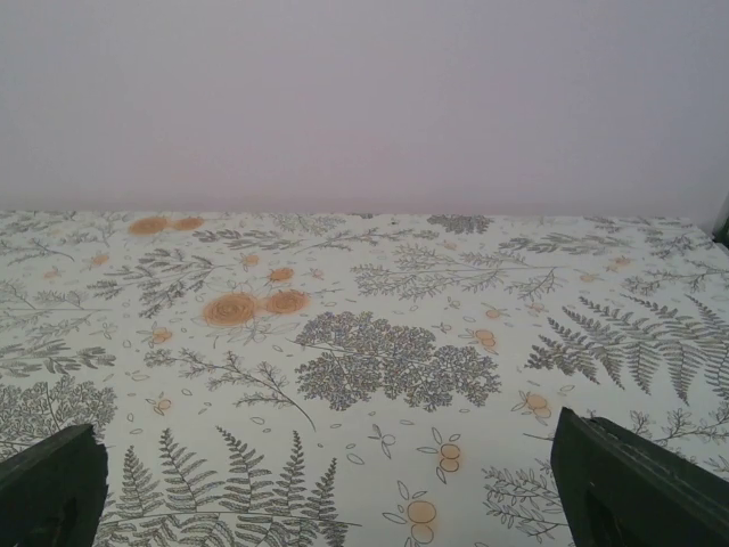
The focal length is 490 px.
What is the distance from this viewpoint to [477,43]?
394mm

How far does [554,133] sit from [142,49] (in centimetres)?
36.2

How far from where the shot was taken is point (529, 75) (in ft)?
1.326

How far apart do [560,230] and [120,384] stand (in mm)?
372

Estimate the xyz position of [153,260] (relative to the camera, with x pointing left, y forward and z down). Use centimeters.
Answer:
(18.6, 41.5, -1.1)

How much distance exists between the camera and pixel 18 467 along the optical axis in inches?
2.76

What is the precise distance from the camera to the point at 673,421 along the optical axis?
0.872 ft

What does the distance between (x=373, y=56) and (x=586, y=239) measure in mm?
235

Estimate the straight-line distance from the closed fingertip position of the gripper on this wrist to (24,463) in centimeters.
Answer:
5.3

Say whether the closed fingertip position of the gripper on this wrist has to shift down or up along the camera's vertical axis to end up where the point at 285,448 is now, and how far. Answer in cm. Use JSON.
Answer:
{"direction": "down", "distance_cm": 5.6}

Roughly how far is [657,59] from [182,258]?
41.3 centimetres

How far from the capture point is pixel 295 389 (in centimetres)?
28.6

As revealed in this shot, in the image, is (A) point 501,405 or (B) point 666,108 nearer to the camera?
(A) point 501,405

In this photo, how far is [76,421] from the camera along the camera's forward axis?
0.869ft

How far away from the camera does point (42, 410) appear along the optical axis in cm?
27.2

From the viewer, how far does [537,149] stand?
0.439 m

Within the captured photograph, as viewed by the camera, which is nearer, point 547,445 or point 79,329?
point 547,445

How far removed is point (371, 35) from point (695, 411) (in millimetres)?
338

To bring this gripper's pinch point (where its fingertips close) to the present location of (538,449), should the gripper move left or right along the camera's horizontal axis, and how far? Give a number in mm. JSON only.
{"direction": "right", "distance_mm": 92}

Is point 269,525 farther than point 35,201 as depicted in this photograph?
No

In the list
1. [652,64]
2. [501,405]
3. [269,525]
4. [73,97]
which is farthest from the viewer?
[73,97]

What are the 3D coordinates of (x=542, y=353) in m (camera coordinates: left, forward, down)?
(-0.109, 0.310, 0.050)

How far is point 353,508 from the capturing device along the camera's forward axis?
0.733 feet

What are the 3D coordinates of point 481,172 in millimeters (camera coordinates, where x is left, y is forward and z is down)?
(-105, 457, -92)

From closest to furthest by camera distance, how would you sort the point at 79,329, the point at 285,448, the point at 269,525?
the point at 269,525 < the point at 285,448 < the point at 79,329

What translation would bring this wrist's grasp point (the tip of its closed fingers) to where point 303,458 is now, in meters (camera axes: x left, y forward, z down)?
(0.026, 0.151, 0.059)

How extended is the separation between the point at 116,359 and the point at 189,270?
0.359 feet
